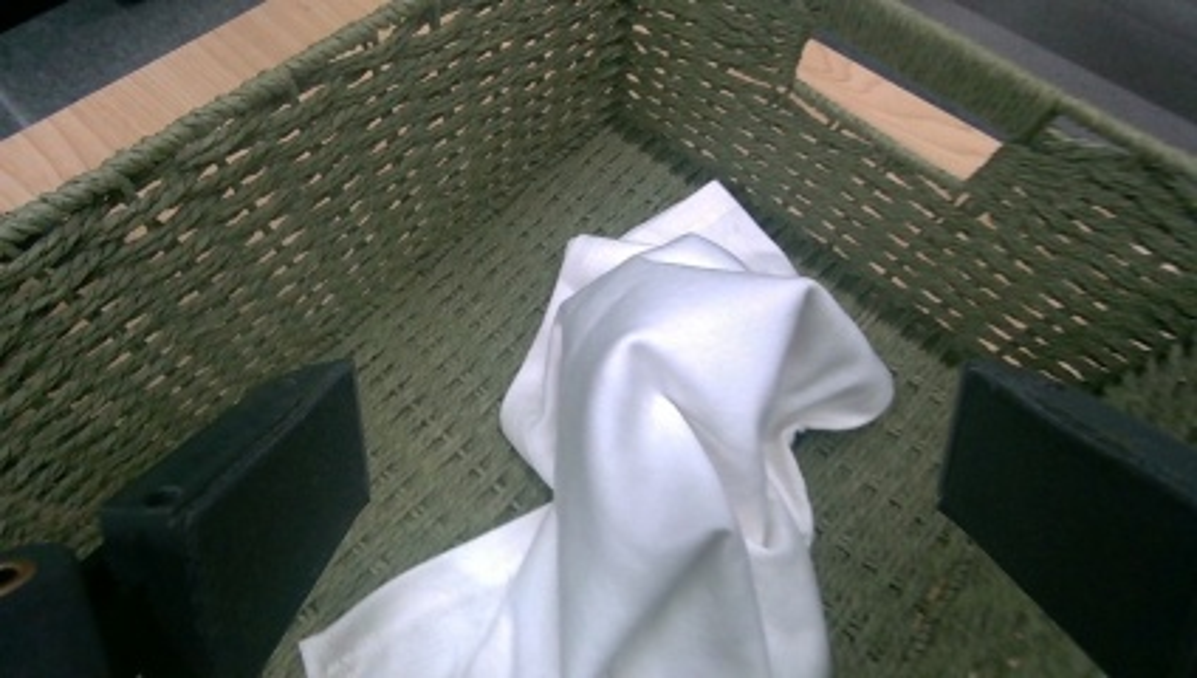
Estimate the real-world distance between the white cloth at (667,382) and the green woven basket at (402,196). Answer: 136 millimeters.
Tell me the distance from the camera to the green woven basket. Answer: 240 millimeters.
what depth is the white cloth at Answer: 171 millimeters.
